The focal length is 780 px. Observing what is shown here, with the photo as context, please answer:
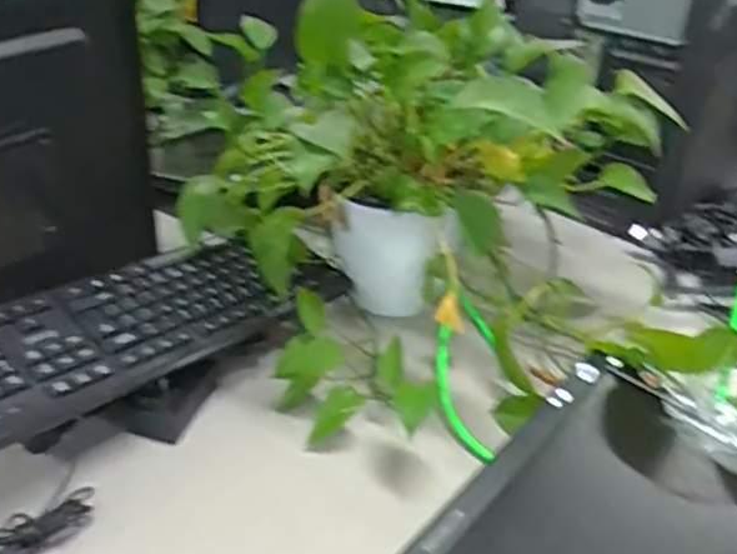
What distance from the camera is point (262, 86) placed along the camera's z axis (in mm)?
709

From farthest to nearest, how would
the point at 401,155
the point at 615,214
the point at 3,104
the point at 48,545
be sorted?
the point at 615,214, the point at 401,155, the point at 3,104, the point at 48,545

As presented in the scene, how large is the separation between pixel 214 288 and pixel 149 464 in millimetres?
188

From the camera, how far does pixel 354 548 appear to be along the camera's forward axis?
64.1 cm

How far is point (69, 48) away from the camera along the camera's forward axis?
67.6 cm

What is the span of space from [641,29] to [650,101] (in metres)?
0.27

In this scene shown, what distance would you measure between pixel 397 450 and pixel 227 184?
1.079 ft

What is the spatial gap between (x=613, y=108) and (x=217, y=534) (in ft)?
1.68

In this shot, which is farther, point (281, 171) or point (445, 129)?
point (281, 171)

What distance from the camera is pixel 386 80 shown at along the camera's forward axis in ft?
2.23

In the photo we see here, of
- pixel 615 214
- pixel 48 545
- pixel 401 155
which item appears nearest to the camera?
pixel 48 545

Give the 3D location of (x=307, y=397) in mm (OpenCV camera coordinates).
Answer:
(-57, 111, 724)

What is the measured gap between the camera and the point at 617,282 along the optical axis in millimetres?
964

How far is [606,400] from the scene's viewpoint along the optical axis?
0.71 m

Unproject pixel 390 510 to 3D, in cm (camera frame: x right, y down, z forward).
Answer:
(1.7, 19.4, 66.0)

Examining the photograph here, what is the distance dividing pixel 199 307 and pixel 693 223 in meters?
0.61

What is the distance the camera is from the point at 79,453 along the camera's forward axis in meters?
0.67

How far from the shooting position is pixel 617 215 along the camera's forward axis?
1065mm

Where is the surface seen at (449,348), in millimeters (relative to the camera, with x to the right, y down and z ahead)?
(82, 72, 807)

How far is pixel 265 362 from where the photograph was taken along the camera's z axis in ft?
2.59

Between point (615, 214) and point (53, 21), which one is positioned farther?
point (615, 214)

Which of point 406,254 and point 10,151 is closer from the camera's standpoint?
point 10,151

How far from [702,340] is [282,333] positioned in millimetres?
387
